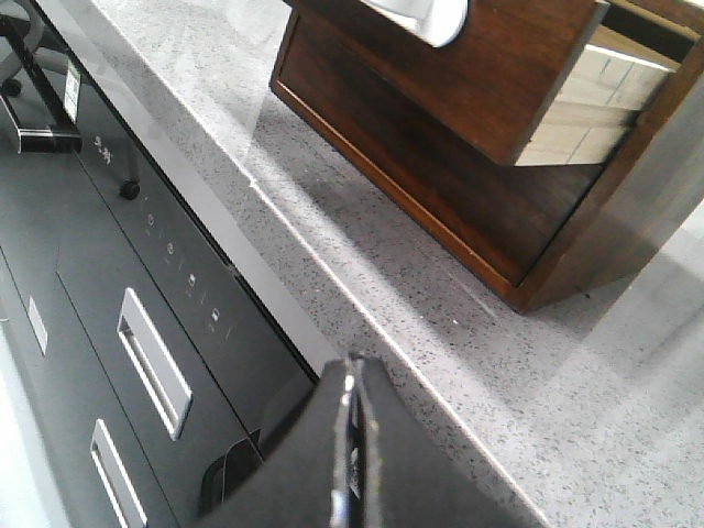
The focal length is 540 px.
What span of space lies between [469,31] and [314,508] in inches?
10.23

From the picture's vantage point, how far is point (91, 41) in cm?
54.8

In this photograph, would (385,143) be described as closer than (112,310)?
Yes

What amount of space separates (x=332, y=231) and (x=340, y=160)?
0.115m

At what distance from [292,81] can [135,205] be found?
0.199m

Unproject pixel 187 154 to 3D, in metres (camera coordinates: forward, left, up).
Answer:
(0.440, 0.130, 0.078)

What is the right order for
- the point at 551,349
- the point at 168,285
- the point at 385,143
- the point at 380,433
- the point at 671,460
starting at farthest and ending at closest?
the point at 168,285
the point at 385,143
the point at 551,349
the point at 671,460
the point at 380,433

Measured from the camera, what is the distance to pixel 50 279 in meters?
0.829

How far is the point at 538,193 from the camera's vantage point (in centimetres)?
34.5

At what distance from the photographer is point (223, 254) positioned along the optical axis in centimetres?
41.5

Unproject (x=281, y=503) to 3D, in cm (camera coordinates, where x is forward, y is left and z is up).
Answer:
(6.5, 0.8, -3.0)

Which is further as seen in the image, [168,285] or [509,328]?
[168,285]

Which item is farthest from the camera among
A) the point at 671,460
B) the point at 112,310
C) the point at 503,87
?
the point at 112,310

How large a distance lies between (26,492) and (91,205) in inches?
25.99

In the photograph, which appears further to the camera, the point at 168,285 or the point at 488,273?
the point at 168,285

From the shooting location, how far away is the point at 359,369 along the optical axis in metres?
0.106

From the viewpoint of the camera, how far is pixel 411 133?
40.4cm

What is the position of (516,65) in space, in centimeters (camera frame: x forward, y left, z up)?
(25.9, -8.0, 8.8)

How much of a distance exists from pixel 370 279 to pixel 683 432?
0.739 feet

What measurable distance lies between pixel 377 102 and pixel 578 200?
17.0 centimetres

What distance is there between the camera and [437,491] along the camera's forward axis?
67 mm

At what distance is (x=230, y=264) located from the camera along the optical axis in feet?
1.336

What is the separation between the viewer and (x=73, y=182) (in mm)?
693
